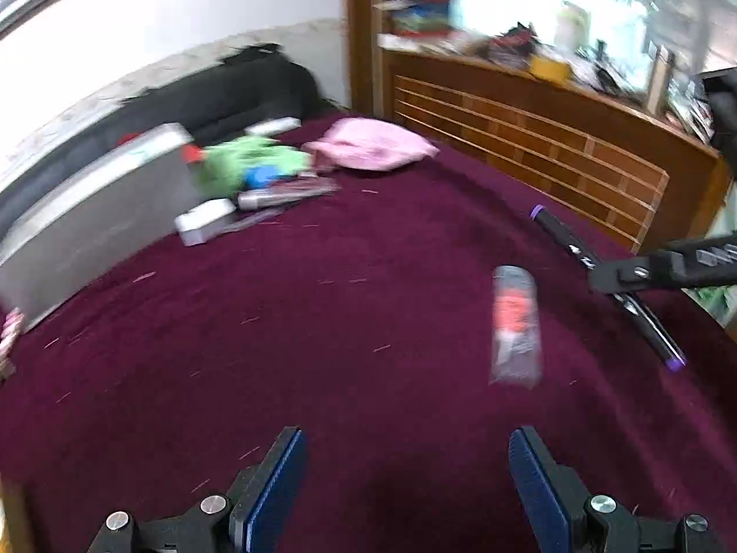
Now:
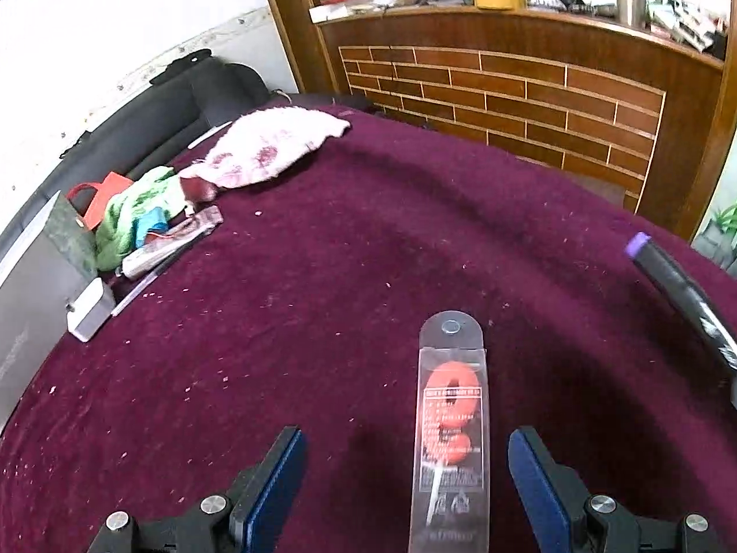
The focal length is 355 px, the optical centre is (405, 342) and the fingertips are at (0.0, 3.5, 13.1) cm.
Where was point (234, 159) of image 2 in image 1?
[352, 147]
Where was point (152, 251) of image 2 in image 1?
[274, 194]
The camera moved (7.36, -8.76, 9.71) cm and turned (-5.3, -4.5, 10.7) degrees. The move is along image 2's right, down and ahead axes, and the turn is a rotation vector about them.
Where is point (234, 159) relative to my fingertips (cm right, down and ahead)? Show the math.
Match in image 1: (352, 147)
Lens distortion: too large to triangulate
Depth ≈ 24.9 cm
Right of the camera ≈ -14.6 cm
Down from the camera ≈ -15.6 cm
Offset = (right, down, depth) - fingertips = (-14.6, -15.6, 24.9) - (0.0, 3.5, 13.1) = (-14.6, -19.1, 11.8) cm
Would closing now pinch that exact spot? no
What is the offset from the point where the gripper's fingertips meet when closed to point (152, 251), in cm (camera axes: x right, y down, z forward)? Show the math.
Match in image 1: (274, 194)
Lens distortion: too large to triangulate
Depth ≈ 24.2 cm
Right of the camera ≈ -21.8 cm
Down from the camera ≈ -7.8 cm
Offset = (right, down, depth) - fingertips = (-21.8, -7.8, 24.2) - (0.0, 3.5, 13.1) = (-21.8, -11.3, 11.1) cm
Would closing now pinch that exact spot? no
